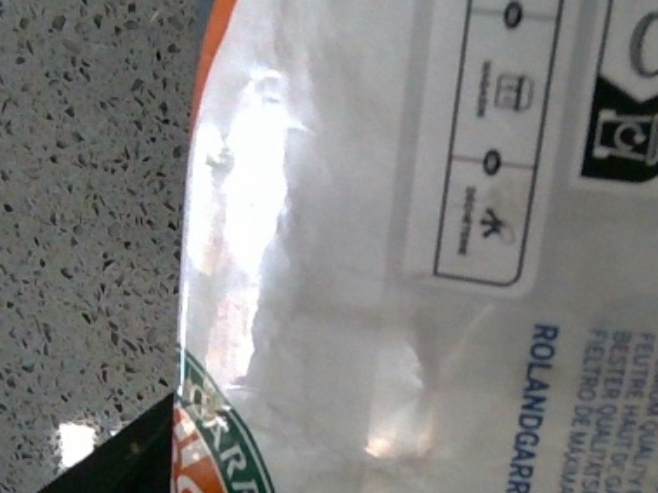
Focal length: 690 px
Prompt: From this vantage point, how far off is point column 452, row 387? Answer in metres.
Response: Around 0.064 m.

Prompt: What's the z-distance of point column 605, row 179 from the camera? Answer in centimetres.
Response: Around 5.7 cm.

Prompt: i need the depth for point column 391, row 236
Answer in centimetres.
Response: Around 6.3 cm.

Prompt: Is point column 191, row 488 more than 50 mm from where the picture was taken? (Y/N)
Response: Y.

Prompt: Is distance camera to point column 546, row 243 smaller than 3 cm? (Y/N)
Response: N.

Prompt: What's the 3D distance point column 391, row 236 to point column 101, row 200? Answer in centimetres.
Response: Around 10.6 cm.

